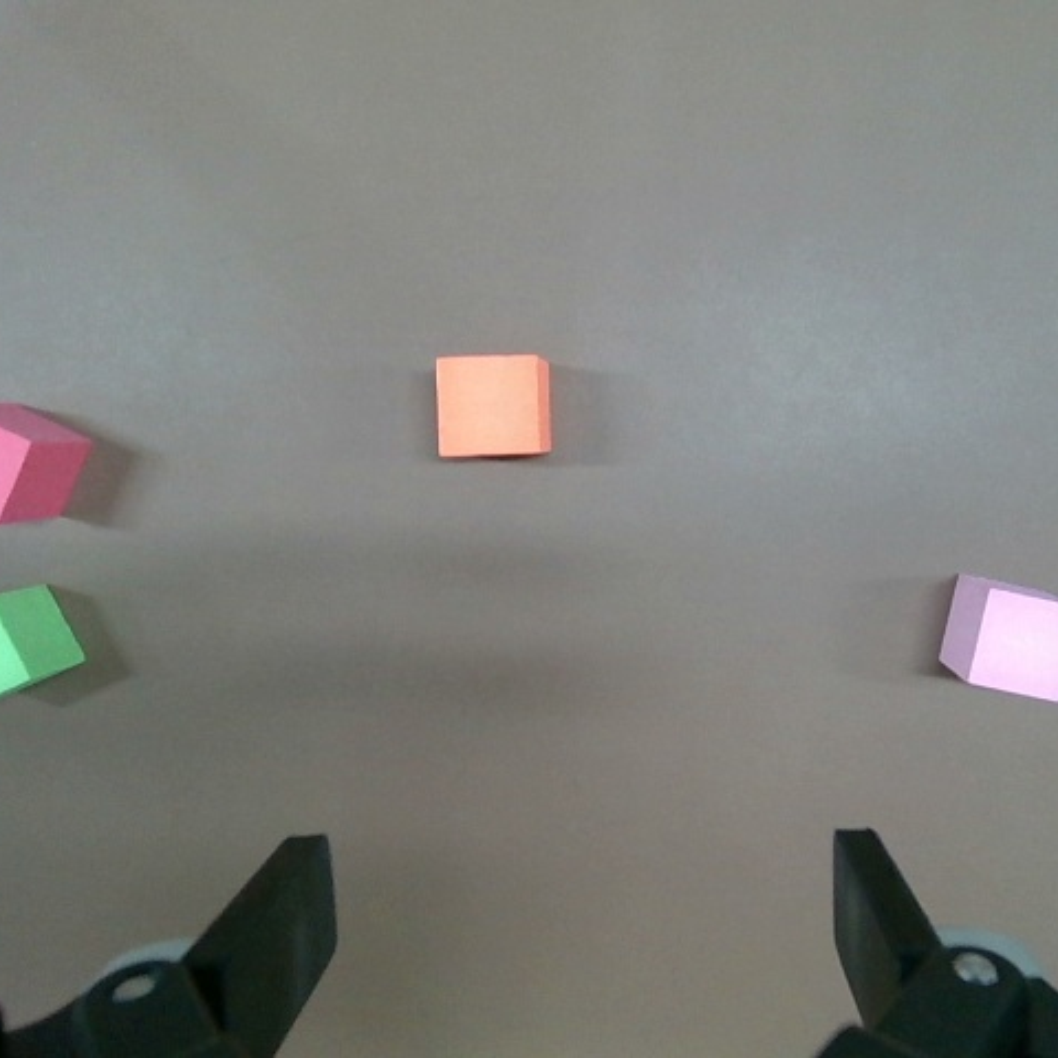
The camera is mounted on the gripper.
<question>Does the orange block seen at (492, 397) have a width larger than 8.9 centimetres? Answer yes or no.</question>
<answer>no</answer>
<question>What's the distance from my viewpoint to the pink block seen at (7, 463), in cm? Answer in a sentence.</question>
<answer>In camera coordinates, the pink block seen at (7, 463) has a depth of 52.7 centimetres.</answer>
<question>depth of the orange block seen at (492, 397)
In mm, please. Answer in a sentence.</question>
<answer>The orange block seen at (492, 397) sits 515 millimetres from the camera.</answer>
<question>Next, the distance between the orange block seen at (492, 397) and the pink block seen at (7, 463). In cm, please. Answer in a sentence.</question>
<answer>The actual distance between the orange block seen at (492, 397) and the pink block seen at (7, 463) is close to 30.8 centimetres.</answer>
